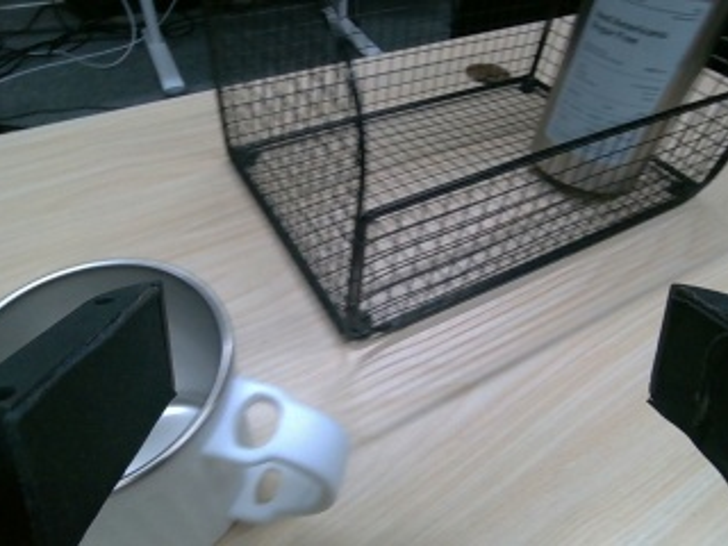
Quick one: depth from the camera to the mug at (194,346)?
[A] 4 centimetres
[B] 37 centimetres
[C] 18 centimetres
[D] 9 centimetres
C
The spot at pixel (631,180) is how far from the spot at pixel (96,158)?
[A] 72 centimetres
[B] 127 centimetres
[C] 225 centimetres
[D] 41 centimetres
D
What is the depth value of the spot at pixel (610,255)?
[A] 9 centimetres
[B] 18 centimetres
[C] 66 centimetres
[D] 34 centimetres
D
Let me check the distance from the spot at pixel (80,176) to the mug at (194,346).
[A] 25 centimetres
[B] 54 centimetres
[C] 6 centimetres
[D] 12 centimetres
A
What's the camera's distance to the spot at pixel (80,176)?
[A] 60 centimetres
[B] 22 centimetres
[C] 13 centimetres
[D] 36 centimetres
D
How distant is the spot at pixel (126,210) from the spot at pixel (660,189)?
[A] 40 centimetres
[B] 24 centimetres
A
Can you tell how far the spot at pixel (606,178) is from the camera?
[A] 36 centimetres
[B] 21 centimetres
A
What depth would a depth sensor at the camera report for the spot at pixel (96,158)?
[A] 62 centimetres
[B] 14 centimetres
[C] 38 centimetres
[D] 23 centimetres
C
